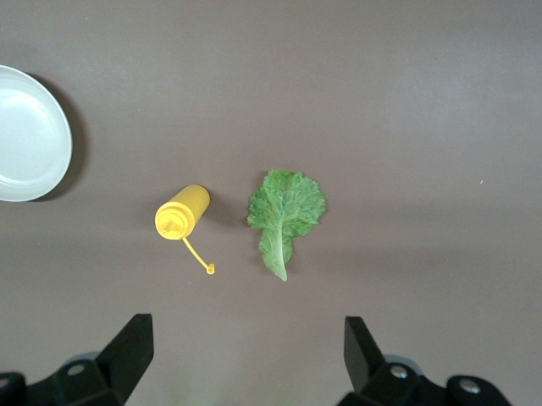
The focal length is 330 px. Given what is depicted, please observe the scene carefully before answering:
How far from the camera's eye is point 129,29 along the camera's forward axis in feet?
1.54

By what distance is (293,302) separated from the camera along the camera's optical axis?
573 millimetres

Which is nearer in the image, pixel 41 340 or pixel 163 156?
pixel 163 156

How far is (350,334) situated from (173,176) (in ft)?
1.44

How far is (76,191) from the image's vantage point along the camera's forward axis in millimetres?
524

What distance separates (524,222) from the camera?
54.2 centimetres

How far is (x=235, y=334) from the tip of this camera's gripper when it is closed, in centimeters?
46.0

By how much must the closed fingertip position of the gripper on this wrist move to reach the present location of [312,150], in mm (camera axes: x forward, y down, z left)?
(348, -145, -73)

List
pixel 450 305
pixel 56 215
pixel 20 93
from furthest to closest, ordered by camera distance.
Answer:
pixel 450 305 → pixel 56 215 → pixel 20 93

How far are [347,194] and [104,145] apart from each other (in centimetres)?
39.1

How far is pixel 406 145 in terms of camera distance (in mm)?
511

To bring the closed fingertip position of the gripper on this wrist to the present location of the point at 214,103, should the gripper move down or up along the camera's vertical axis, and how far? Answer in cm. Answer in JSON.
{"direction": "up", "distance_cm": 21.3}

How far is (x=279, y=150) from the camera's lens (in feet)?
1.68

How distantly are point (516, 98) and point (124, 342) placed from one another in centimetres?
60.8

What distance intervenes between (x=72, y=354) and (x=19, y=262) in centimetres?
19.2

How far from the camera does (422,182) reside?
525mm

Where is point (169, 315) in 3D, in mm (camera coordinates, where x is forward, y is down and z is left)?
(576, 196, 183)

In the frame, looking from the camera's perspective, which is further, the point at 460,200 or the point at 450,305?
the point at 450,305

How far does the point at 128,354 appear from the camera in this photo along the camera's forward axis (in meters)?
0.12

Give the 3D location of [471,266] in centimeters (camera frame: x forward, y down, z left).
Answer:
(56.0, 10.6, -34.1)

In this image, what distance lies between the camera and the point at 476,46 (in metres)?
0.48

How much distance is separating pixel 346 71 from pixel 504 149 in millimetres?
281

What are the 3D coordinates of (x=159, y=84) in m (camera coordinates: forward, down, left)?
(0.488, -0.180, 0.170)

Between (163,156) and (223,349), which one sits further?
(223,349)

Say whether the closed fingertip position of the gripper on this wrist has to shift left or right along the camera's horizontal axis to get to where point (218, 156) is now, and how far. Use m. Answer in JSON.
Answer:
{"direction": "left", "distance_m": 0.074}

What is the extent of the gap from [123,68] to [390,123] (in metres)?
0.41

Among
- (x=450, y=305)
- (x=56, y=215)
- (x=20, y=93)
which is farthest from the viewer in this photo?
(x=450, y=305)
